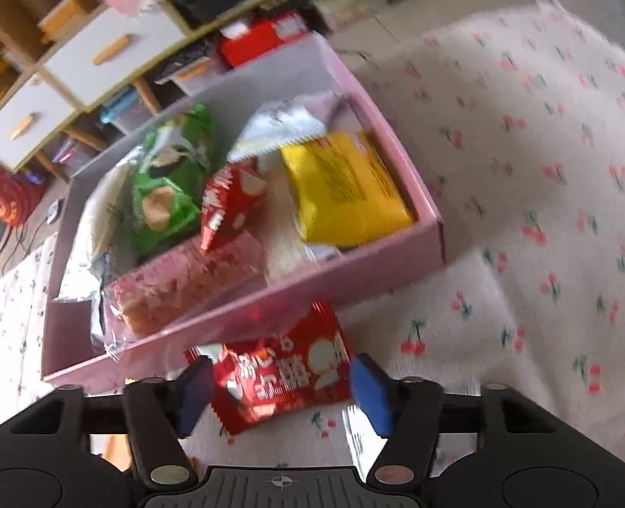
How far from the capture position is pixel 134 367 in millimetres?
197

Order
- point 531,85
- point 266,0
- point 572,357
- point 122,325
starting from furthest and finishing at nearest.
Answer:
1. point 266,0
2. point 531,85
3. point 122,325
4. point 572,357

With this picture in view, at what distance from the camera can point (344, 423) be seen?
0.167m

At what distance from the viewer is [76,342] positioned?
0.756 feet

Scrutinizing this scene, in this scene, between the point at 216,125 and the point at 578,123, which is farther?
the point at 216,125

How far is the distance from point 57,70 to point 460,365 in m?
1.108

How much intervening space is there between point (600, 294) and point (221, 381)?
0.631 ft

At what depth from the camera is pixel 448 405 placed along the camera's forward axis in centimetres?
8.2

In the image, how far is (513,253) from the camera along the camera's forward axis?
6.84 inches

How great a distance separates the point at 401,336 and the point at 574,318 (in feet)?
0.285

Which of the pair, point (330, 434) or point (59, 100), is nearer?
point (330, 434)

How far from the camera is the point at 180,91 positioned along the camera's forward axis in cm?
105.9

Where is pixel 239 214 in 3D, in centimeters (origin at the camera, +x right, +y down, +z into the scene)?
(-3.7, -2.1, 19.4)

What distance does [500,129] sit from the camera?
0.209 metres

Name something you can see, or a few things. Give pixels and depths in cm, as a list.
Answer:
- red packet (282, 379): 16.9 cm

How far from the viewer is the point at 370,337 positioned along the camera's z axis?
18.3 centimetres

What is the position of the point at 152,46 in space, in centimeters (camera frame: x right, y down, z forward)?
(-39.8, -54.1, 81.7)

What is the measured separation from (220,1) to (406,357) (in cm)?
91.2
